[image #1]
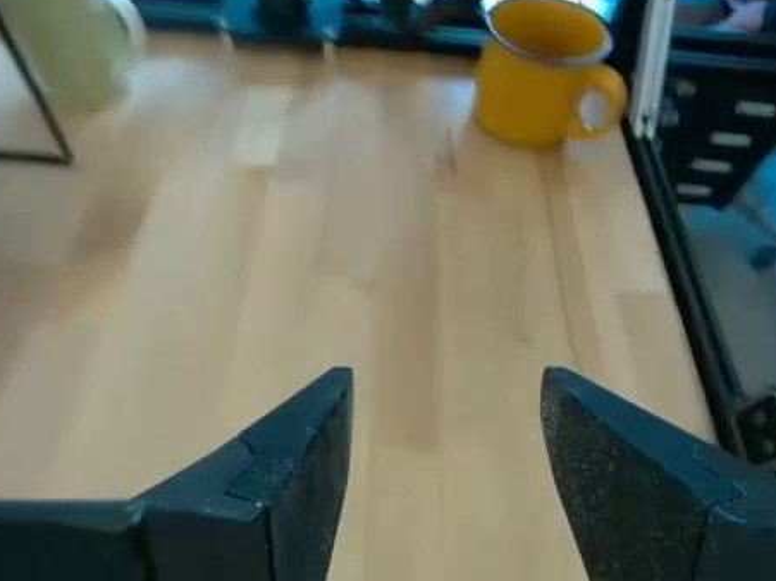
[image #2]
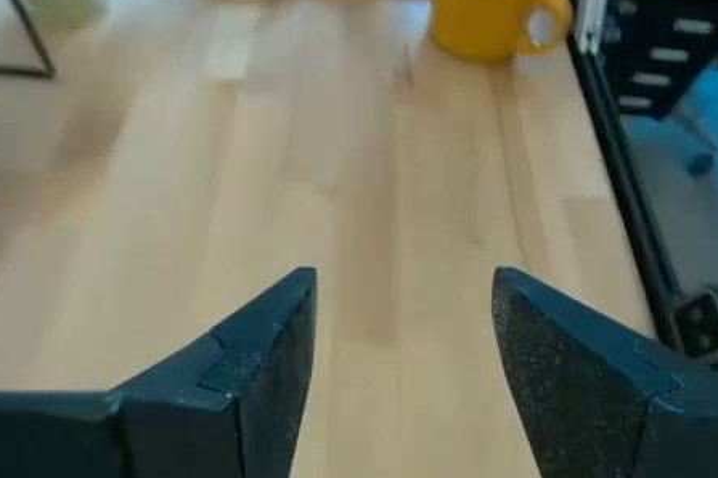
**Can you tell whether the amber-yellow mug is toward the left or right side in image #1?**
right

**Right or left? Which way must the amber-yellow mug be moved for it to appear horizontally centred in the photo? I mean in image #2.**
left

